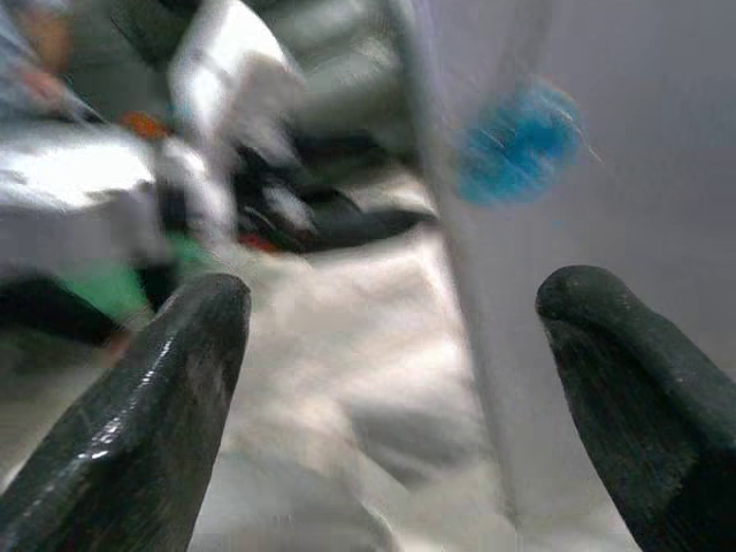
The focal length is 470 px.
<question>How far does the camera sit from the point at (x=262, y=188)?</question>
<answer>around 23.6 cm</answer>
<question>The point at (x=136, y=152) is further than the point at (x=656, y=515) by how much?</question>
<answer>around 14.1 cm</answer>
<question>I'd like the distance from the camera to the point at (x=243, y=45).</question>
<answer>around 19.6 cm</answer>
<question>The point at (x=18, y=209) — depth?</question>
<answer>around 19.3 cm</answer>
